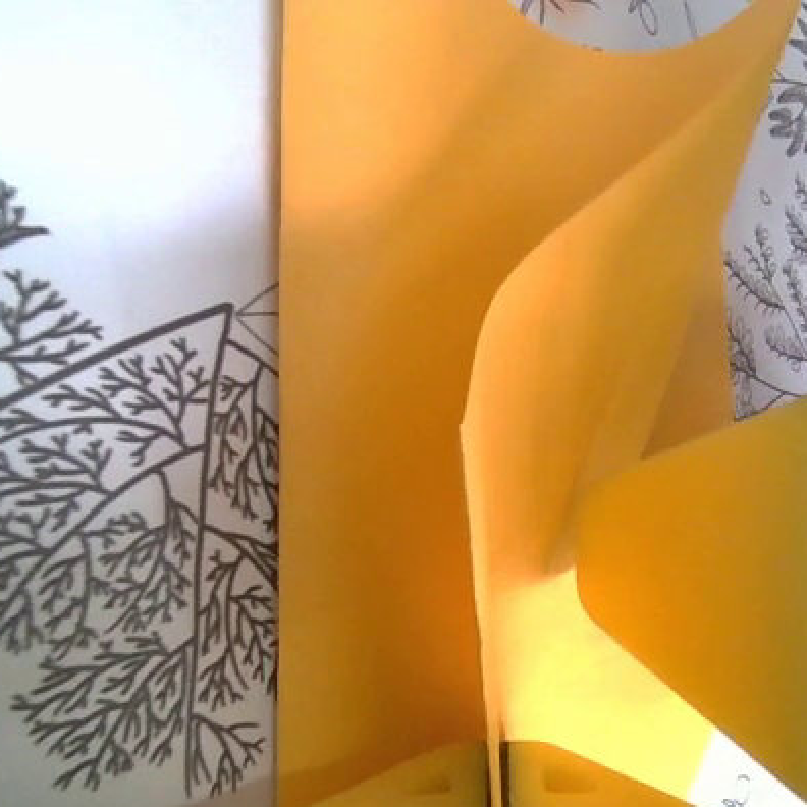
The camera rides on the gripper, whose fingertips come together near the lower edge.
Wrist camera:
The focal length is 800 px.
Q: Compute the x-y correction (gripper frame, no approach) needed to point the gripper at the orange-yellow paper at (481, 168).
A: left 0.1 inches; up 2.6 inches
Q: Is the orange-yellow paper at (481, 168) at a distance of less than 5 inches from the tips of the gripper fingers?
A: yes
